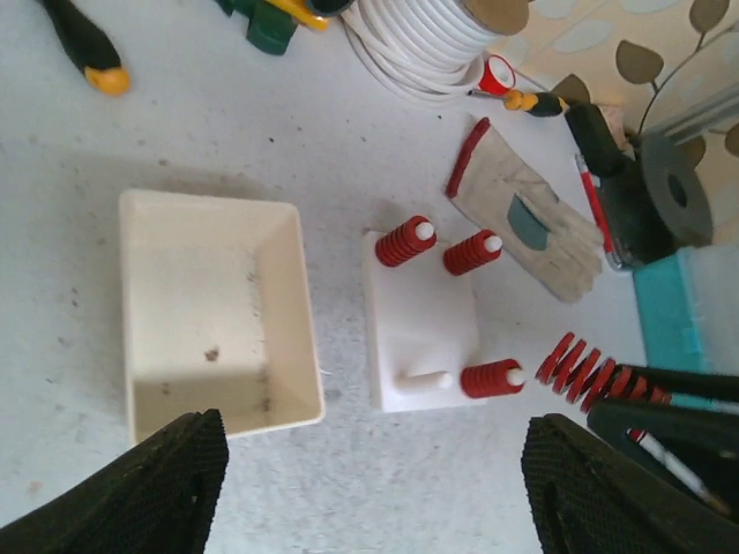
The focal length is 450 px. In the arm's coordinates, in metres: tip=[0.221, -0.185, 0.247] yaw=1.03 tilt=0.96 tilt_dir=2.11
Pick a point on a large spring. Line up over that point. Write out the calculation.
Large spring: pixel (614, 386)
Spot straight below the gripper: (172, 447)
Gap right in the picture ≈ 0.142 m
Gap up in the picture ≈ 0.024 m
Picture right, in the arm's axes = (cos(yaw), sin(yaw)) = (cos(1.03), sin(1.03)) = (0.515, 0.857)
Picture up, in the arm's axes = (-sin(yaw), cos(yaw)) = (-0.857, 0.515)
Move = gap right * picture right + gap up * picture up = 0.142 * (0.515, 0.857) + 0.024 * (-0.857, 0.515) = (0.053, 0.134) m
Target = tip + move = (0.221, -0.185) + (0.053, 0.134) = (0.274, -0.051) m
Distance to move = sqrt(0.053^2 + 0.134^2) = 0.144 m
Lined up already (within 0.02 m)? 0.144 >= 0.02, so no
